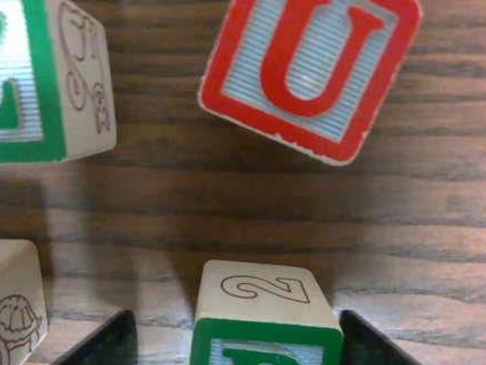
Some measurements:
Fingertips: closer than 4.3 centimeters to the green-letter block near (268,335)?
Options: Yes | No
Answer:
Yes
